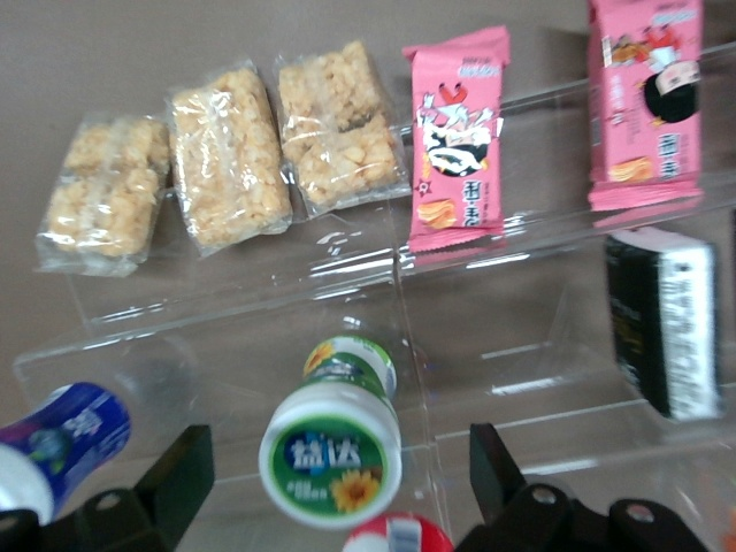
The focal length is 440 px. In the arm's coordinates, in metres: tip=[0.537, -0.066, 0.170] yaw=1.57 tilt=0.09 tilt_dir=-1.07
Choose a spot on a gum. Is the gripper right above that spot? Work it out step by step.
Gum: at (331, 449)
Going straight down, the gripper lands at: (348, 416)
Offset right in the image ≈ -0.006 m
Offset up in the image ≈ -0.013 m
Image right, in the arm's axes = (cos(yaw), sin(yaw)) = (cos(1.57), sin(1.57)) = (0.001, 1.000)
Image up, in the arm's axes = (-sin(yaw), cos(yaw)) = (-1.000, 0.001)
Move = offset right * image right + offset up * image up = -0.006 * (0.001, 1.000) + (-0.013) * (-1.000, 0.001) = (0.013, -0.006) m
Goal = tip + move = (0.537, -0.066) + (0.013, -0.006) = (0.550, -0.072) m
Length of the move = sqrt(0.013^2 + (-0.006)^2) = 0.014 m
Lined up (within 0.02 m)? 0.014 < 0.02, so yes
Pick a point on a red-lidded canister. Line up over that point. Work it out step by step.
Red-lidded canister: at (397, 535)
Going straight down, the gripper lands at: (348, 416)
Offset right in the image ≈ 0.017 m
Offset up in the image ≈ -0.056 m
Image right, in the arm's axes = (cos(yaw), sin(yaw)) = (cos(1.57), sin(1.57)) = (0.001, 1.000)
Image up, in the arm's axes = (-sin(yaw), cos(yaw)) = (-1.000, 0.001)
Move = offset right * image right + offset up * image up = 0.017 * (0.001, 1.000) + (-0.056) * (-1.000, 0.001) = (0.056, 0.017) m
Goal = tip + move = (0.537, -0.066) + (0.056, 0.017) = (0.593, -0.049) m
Length of the move = sqrt(0.056^2 + 0.017^2) = 0.059 m
Lined up before the move (within 0.02 m)? 0.059 >= 0.02, so no
